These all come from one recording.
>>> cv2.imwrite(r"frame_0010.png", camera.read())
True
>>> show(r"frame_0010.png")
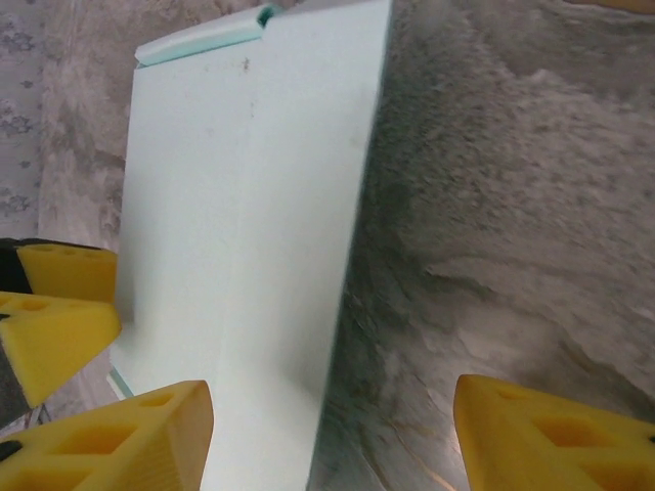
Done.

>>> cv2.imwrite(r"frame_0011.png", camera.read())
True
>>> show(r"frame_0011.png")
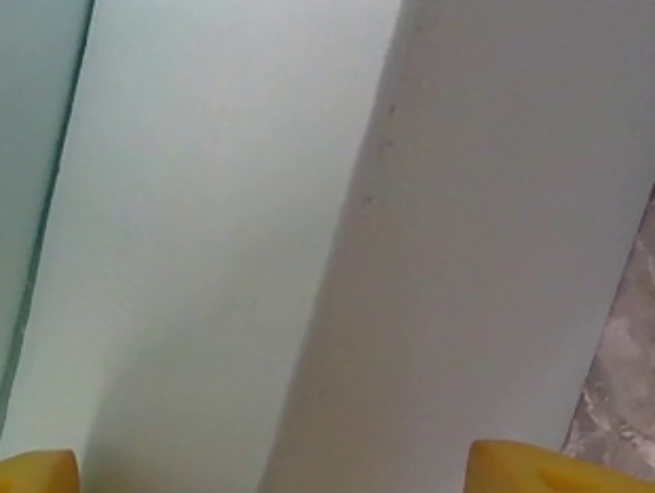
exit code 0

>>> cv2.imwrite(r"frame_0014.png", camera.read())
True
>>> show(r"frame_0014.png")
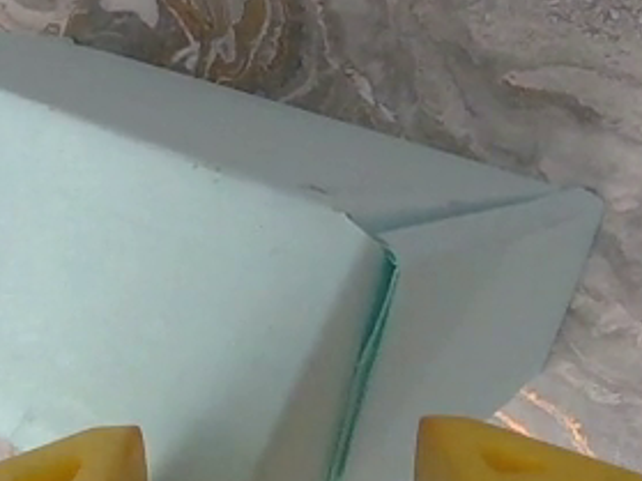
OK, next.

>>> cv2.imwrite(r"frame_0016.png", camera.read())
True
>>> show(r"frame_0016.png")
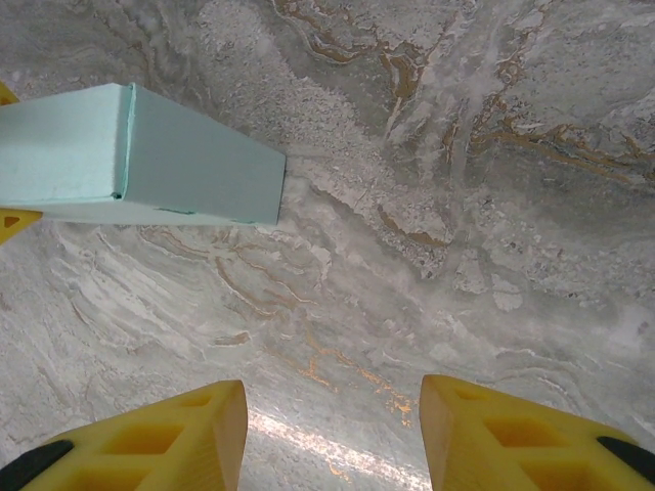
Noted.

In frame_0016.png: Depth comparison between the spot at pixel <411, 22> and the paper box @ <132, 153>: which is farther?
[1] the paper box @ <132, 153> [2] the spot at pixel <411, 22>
[2]
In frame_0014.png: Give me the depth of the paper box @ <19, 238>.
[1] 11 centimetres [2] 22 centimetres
[1]
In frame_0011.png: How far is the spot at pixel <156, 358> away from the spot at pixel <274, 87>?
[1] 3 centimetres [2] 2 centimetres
[1]
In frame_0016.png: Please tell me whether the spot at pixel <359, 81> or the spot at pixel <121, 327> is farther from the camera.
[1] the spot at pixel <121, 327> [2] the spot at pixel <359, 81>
[1]
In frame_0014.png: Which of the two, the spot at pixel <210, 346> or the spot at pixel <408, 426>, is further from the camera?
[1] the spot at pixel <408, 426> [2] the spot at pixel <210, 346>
[1]
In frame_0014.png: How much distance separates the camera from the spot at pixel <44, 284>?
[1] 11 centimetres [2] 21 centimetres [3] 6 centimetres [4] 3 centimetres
[1]
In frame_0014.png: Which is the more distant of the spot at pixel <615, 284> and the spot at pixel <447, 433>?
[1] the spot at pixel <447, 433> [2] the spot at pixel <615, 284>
[2]
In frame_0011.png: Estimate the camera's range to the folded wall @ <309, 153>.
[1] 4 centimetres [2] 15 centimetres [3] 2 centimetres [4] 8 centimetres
[4]
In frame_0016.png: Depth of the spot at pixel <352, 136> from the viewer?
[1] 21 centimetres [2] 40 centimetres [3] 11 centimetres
[1]
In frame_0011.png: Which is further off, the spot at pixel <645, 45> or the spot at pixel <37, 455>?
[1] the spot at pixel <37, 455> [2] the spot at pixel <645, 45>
[2]
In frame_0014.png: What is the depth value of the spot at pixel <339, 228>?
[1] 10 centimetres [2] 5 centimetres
[1]
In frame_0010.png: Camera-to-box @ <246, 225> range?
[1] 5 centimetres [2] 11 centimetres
[2]
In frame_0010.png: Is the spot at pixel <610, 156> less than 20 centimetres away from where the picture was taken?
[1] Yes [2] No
[1]
